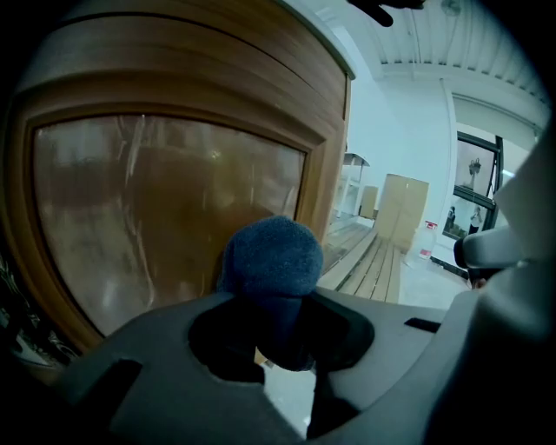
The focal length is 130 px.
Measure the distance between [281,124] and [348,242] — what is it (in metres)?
1.188

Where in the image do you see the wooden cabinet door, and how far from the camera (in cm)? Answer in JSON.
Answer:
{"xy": [165, 209], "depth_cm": 5.2}

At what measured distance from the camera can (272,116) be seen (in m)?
0.066

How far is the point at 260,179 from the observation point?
0.083 metres

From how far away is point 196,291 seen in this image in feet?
0.244

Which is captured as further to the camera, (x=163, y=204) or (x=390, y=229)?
(x=390, y=229)

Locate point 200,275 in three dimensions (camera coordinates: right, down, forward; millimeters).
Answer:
(-49, 36, 74)

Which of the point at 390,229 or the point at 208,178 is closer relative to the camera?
the point at 208,178

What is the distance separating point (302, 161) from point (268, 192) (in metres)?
0.042

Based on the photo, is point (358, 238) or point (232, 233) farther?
point (358, 238)

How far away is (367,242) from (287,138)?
4.615ft

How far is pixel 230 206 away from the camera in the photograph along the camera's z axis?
2.96 inches

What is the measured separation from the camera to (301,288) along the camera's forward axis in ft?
0.241

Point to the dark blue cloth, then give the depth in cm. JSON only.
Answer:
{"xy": [271, 260], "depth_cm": 7.5}

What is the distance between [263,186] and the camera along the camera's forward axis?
0.086 m

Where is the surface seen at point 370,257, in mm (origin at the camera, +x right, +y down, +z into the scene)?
(826, 331, 1002)

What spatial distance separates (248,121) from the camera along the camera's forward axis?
0.200 feet

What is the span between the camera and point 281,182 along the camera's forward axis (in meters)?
0.095

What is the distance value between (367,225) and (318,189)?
2104 mm
